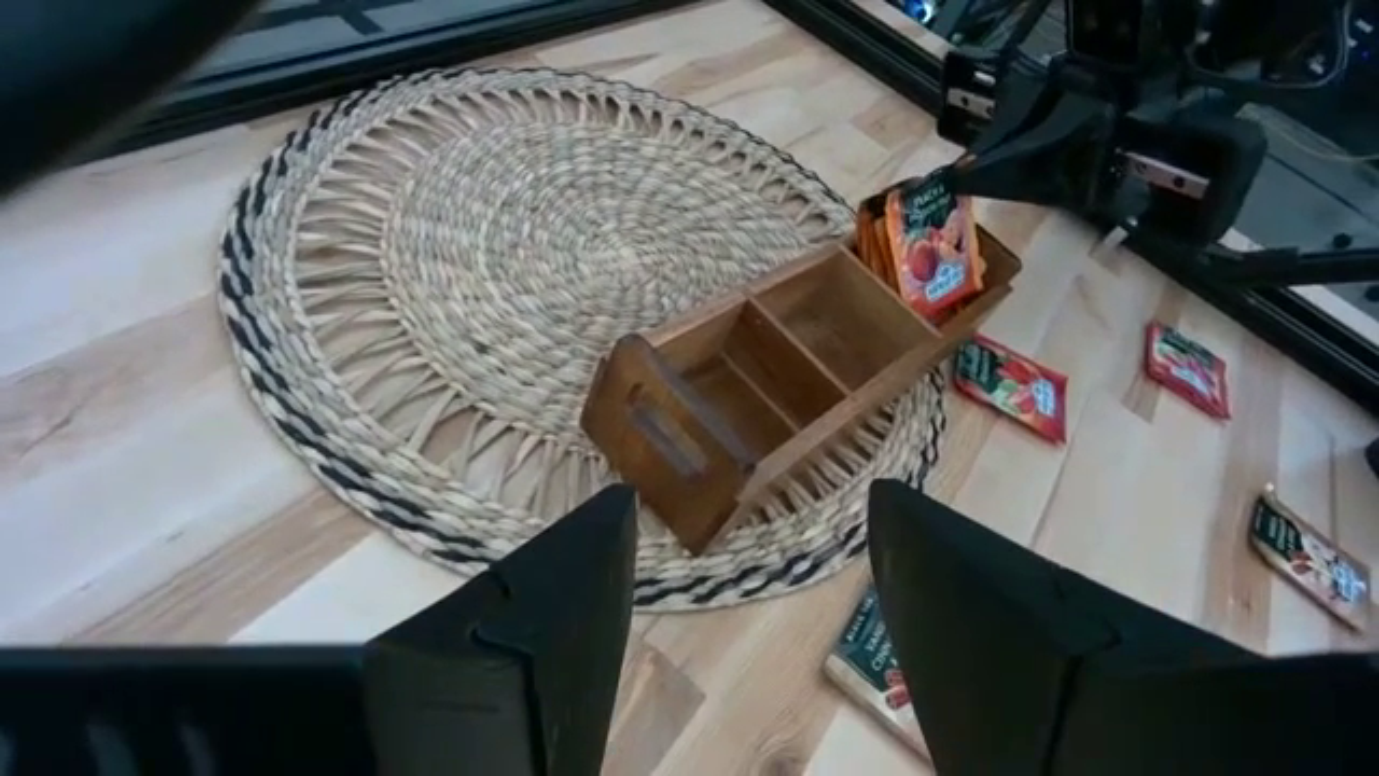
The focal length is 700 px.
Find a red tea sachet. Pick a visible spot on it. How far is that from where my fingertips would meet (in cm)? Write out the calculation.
Where the fingertips would meet: pixel (758, 516), depth ≈ 11.0 cm
Red tea sachet: pixel (1186, 365), depth ≈ 50.3 cm
Ahead = object depth - fingertip depth = 50.3 - 11.0 = 39.3 cm
Right of the fingertips ≈ 34.8 cm
Down from the fingertips ≈ -4.0 cm
Distance = √(ahead² + right² + down²) = √(39.3² + 34.8² + (-4.0)²) = 52.6 cm
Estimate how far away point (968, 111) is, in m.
0.434
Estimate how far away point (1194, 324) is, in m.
0.553
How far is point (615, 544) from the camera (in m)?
0.087
